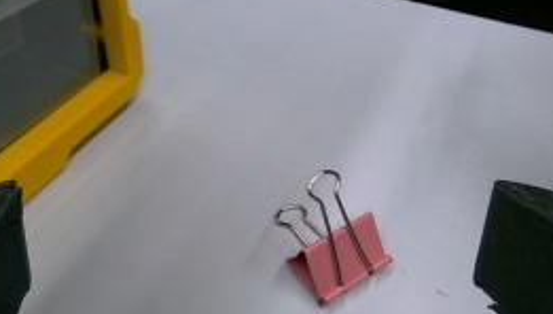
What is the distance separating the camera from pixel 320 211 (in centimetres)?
24.6

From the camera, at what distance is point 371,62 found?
1.166 ft

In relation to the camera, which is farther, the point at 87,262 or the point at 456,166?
the point at 456,166

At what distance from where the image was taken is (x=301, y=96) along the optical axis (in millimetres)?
316

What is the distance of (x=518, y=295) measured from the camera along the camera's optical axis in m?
0.084

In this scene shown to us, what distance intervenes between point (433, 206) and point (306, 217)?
0.071 metres

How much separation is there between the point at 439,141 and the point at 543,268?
228 millimetres

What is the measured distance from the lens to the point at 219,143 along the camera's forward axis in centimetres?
27.4

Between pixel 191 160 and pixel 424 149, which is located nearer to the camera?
pixel 191 160

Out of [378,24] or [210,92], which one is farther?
[378,24]

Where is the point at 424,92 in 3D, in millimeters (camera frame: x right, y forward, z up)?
(101, 336, 44)

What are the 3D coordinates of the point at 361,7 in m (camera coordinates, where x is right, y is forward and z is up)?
(0.071, 0.418, 0.127)

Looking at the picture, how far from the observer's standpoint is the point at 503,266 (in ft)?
0.286

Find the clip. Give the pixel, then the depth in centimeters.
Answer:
[340, 253], 21.2 centimeters

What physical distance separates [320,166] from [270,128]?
4.2cm

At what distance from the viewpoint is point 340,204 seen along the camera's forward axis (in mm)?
249

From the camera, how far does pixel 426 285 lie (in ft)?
0.729

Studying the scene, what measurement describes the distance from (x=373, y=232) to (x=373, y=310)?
1.44 inches
